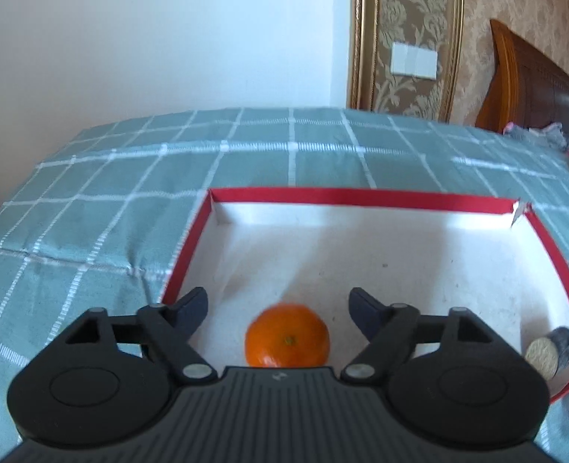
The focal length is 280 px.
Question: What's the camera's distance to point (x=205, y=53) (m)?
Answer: 0.569 meters.

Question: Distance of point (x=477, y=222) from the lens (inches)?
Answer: 8.8 inches.

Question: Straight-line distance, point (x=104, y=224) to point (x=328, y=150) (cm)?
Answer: 27.8 centimeters.

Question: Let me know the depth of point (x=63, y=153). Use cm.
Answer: 37.9 centimeters.

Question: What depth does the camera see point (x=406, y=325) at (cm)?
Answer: 8.3 centimeters.

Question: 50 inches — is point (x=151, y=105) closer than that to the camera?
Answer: Yes.

